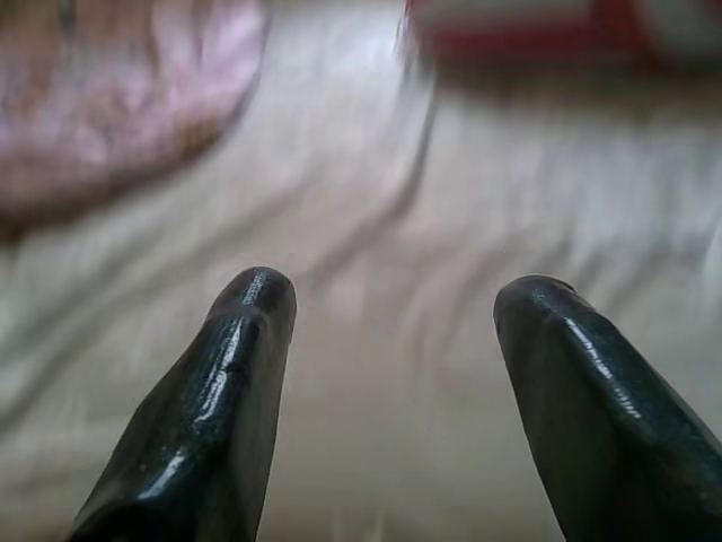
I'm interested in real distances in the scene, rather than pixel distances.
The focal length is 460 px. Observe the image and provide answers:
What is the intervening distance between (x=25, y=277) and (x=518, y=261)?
0.44 metres

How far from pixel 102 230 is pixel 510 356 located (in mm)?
464

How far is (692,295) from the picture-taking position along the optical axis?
14.46 inches

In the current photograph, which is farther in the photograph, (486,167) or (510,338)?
(486,167)

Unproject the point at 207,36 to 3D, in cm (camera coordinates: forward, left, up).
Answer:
(82.7, 28.1, 42.7)

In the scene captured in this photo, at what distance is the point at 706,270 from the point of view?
38.7cm

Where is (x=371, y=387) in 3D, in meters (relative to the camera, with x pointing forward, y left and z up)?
(0.313, -0.008, -0.081)

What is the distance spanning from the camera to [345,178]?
52.3 centimetres

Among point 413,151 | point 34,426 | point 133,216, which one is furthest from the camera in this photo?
point 413,151

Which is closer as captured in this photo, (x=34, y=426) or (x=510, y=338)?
(x=510, y=338)

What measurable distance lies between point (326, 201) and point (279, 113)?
0.822ft

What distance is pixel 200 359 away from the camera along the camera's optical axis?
6.6 centimetres

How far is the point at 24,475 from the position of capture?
0.28 meters

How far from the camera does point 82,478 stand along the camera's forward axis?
275 mm

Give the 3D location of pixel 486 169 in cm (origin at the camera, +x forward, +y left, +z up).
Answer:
(53.1, -14.8, 11.7)

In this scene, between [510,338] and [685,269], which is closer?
[510,338]

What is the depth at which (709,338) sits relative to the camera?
1.097ft

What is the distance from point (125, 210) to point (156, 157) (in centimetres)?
8.6

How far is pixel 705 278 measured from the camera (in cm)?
38.1

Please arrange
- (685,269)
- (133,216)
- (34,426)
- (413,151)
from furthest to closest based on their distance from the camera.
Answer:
(413,151) → (133,216) → (685,269) → (34,426)

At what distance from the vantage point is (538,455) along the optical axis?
0.08 m

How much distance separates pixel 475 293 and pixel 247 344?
33.0 cm

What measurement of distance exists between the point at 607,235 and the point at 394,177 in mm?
230
